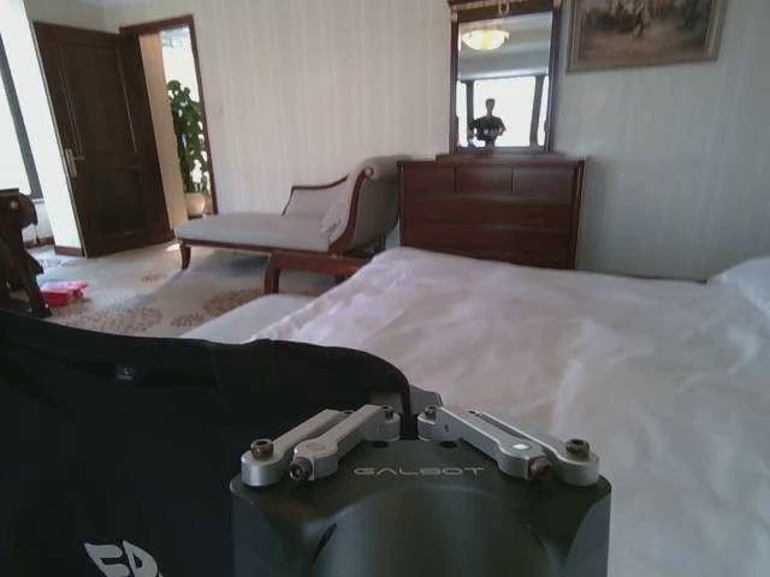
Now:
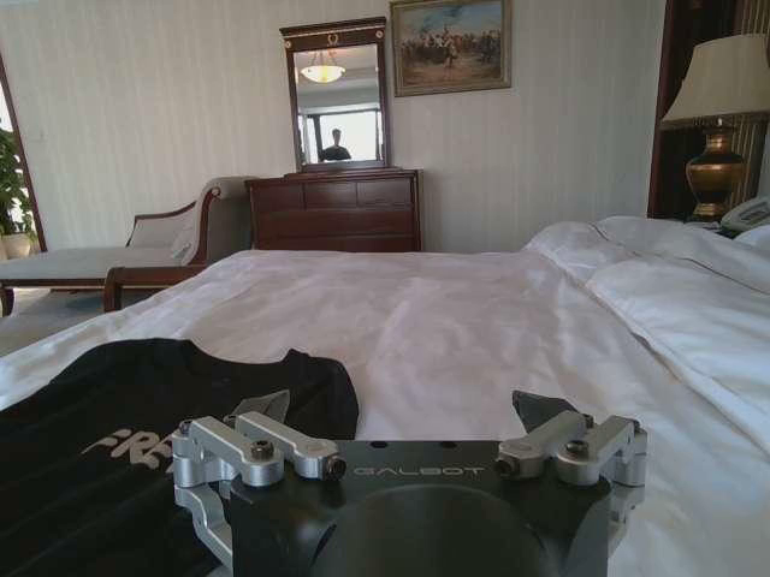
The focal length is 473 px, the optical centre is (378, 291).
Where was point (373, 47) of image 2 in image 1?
[548, 16]
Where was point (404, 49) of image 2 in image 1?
[585, 18]
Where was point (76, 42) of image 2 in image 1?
[255, 19]
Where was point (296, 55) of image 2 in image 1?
[461, 27]
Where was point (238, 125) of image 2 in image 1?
[395, 101]
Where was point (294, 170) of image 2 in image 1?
[446, 150]
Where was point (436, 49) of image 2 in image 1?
[624, 17]
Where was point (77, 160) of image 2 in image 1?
[247, 131]
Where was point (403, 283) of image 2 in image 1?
[572, 326]
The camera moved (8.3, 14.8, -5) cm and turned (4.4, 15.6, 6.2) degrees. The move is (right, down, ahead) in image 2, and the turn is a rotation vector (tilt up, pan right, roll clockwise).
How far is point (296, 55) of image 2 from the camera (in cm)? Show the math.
Same point in image 1: (461, 27)
Lens distortion: small
Corrected for the turn = (461, 27) rotated by (-4.4, -15.6, -6.2) degrees = (305, 73)
Parallax in y = 73 - 55 = 18 px
Pixels from centre = 73 - 291 = -218 px
Depth = (focal length * move down - pixels from centre * move ahead) / parallax = (473 * 14.8 - (-218) * (-5)) / 18 = (7000.4 - 1090) / 18 = 5910.4 / 18 = 328.4 cm
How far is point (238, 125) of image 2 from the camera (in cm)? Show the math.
Same point in image 1: (395, 101)
Lens distortion: small
Corrected for the turn = (395, 101) rotated by (-4.4, -15.6, -6.2) degrees = (246, 143)
Parallax in y = 143 - 125 = 18 px
Pixels from centre = 143 - 291 = -148 px
Depth = (focal length * move down - pixels from centre * move ahead) / parallax = (473 * 14.8 - (-148) * (-5)) / 18 = (7000.4 - 740) / 18 = 6260.4 / 18 = 347.8 cm
